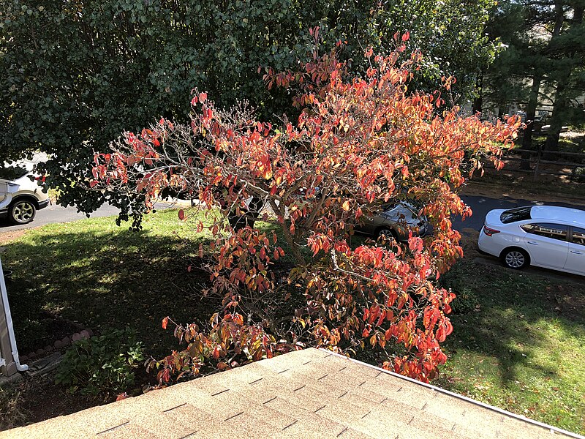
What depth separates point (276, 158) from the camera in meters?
3.96

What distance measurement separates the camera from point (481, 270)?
377 inches

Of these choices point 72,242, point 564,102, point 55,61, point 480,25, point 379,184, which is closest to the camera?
point 379,184

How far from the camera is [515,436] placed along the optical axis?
8.45 feet

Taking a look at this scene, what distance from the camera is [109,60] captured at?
6.15 meters

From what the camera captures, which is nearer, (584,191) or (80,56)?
(80,56)

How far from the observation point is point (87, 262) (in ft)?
31.6

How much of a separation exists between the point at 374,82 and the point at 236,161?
2.09m

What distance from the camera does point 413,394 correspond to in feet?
9.92

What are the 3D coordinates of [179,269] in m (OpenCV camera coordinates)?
(-2.55, 1.13, 9.30)

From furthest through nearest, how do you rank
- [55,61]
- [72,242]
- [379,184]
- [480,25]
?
[72,242] > [480,25] > [55,61] > [379,184]

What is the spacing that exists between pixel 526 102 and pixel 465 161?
26.7 ft

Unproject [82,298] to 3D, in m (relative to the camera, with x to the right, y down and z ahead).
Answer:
(-4.02, 1.50, 7.87)

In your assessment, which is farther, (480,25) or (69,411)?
(480,25)

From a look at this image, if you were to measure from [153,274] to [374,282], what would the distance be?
6.30 meters

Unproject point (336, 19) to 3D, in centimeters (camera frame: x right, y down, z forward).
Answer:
(71, -320, 659)

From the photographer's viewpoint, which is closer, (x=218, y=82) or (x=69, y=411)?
(x=69, y=411)

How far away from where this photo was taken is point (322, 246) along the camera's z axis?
168 inches

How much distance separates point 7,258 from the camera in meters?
9.55

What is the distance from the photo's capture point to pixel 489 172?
64.8 ft

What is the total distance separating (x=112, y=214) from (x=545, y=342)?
12.8m

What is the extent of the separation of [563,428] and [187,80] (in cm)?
657

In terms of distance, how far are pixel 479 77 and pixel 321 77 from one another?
19.7 ft
